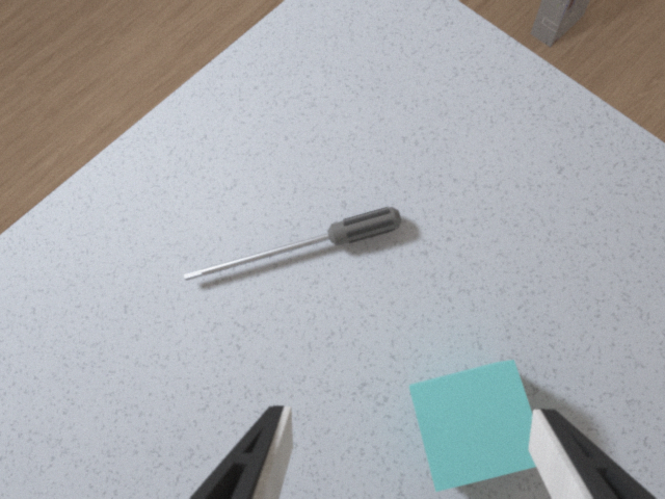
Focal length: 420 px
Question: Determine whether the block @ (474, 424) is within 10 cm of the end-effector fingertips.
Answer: yes

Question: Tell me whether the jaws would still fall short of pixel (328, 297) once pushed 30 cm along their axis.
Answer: no

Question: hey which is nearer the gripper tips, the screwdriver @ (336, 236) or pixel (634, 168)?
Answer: the screwdriver @ (336, 236)

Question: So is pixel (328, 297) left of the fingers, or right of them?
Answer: left

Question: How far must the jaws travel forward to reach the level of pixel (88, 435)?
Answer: ~9.3 cm

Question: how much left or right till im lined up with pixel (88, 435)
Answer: 16.4 cm to the left

